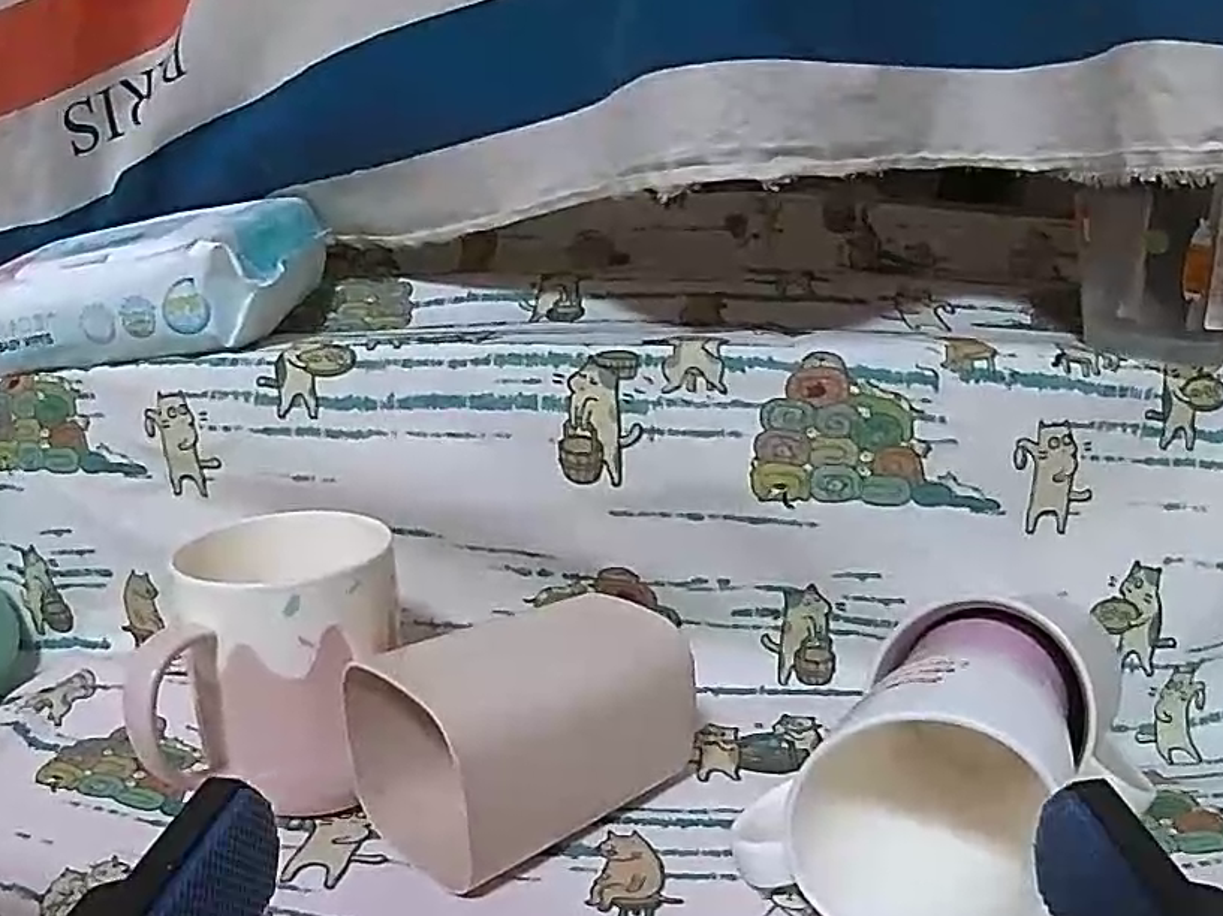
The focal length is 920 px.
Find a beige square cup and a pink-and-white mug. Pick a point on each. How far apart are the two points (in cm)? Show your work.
Beige square cup: pixel (511, 738), depth ≈ 25.8 cm
Pink-and-white mug: pixel (279, 656), depth ≈ 27.3 cm
Offset in the image plane ≈ 8.0 cm
Depth offset = 27.3 − 25.8 = 1.5 cm
Straight-line distance = √(offset in the image plane² + depth offset²) = √(8.0² + 1.5²) = 8.1 cm
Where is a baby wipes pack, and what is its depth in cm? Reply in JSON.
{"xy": [136, 297], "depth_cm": 36.6}
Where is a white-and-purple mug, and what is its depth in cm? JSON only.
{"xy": [945, 798], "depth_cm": 25.8}
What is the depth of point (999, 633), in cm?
28.9
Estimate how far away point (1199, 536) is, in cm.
37.6
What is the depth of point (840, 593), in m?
0.393
